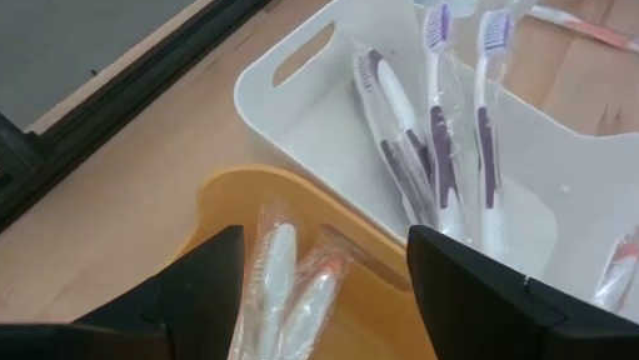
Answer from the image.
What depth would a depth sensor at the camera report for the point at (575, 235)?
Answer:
25.5cm
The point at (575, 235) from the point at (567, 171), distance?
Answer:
4.0cm
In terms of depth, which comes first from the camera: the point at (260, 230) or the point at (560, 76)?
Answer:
the point at (260, 230)
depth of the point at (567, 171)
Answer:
25.1cm
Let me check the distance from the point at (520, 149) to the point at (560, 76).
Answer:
12.7cm
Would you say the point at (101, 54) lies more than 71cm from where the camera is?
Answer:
yes
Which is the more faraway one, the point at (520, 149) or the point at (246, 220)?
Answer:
the point at (520, 149)
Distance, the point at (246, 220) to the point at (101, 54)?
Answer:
140.6cm
